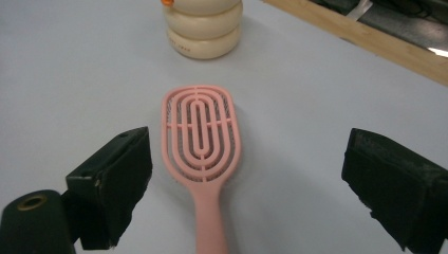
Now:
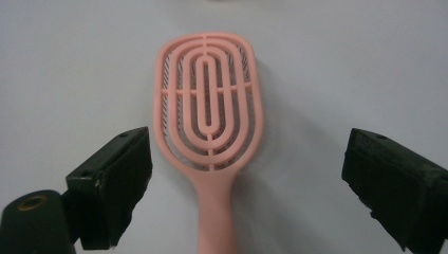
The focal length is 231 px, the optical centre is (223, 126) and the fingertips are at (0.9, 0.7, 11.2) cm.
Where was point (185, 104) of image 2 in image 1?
[184, 133]
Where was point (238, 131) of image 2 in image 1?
[223, 153]
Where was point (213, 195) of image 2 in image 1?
[207, 201]
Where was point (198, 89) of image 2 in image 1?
[192, 124]
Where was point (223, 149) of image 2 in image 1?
[212, 166]
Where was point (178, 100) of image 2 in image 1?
[178, 131]
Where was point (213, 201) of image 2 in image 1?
[207, 204]
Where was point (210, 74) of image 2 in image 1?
[201, 113]
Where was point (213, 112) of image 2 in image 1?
[205, 140]
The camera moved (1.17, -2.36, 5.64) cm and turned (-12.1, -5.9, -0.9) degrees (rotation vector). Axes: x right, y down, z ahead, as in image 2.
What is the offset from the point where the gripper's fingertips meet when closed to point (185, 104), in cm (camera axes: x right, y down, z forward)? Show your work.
In image 1: (184, 133)
Lens distortion: small
Without the rotation = (184, 133) rotated by (12.1, 5.9, 0.9) degrees = (208, 83)
Disparity in x = 208 - 185 = 23 px
Pixels from centre = 208 - 223 = -15 px
Depth = (focal length * move right - pixels from centre * move ahead) / disparity = (231 * 1.17 - (-15) * 5.64) / 23 = (270.27 - (-84.6)) / 23 = 354.87 / 23 = 15.4 cm
Right of the camera = (x - centre x) * depth / focal length = (185 - 223) * 15.4 / 231 = -2.5 cm
Down from the camera = (y - centre y) * depth / focal length = (104 - 126) * 15.4 / 231 = -1.5 cm
From the fingertips = (right, down, depth) - fingertips = (-2.5, -1.5, 15.4) - (0.9, 0.7, 11.2) = (-3.4, -2.2, 4.2) cm
If I closed now, would that point be between the fingertips? no
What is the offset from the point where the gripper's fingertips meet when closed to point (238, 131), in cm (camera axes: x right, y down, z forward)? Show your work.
In image 1: (223, 153)
Lens distortion: small
Without the rotation = (223, 153) rotated by (12.1, 5.9, 0.9) degrees = (247, 104)
Disparity in y = 104 - 131 = -27 px
Pixels from centre = 104 - 126 = -22 px
Depth = (focal length * move down - pixels from centre * move ahead) / disparity = (231 * (-2.36) - (-22) * 5.64) / (-27) = (-545.16 - (-124.08)) / (-27) = -421.08 / (-27) = 15.6 cm
Right of the camera = (x - centre x) * depth / focal length = (238 - 223) * 15.6 / 231 = 1.0 cm
Down from the camera = (y - centre y) * depth / focal length = (131 - 126) * 15.6 / 231 = 0.3 cm
From the fingertips = (right, down, depth) - fingertips = (1.0, 0.3, 15.6) - (0.9, 0.7, 11.2) = (0.1, -0.4, 4.4) cm
If I closed now, would that point be between the fingertips? no
